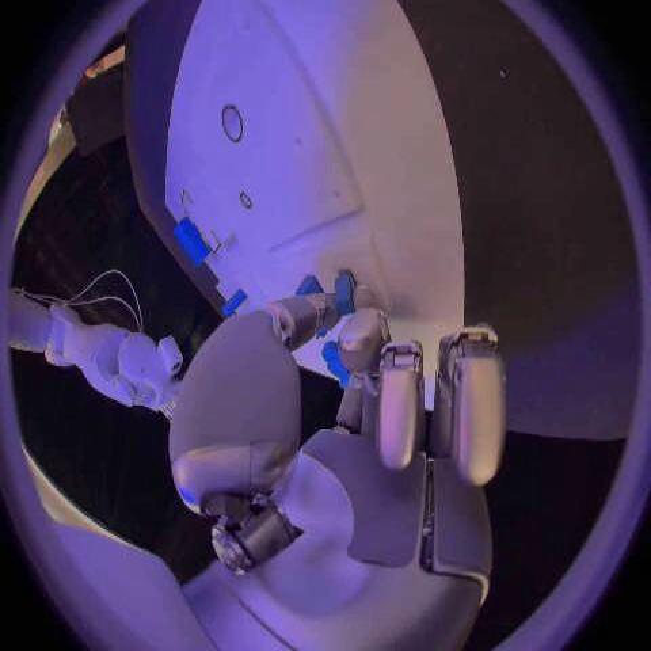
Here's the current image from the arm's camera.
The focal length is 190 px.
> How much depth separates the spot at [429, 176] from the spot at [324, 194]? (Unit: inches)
~1.1 inches.
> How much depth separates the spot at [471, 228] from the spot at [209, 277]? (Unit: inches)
~9.4 inches.
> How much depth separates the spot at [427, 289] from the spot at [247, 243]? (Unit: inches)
~2.4 inches.
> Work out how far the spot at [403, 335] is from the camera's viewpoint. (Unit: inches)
~6.2 inches.
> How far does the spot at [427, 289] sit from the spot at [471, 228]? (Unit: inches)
~1.8 inches.
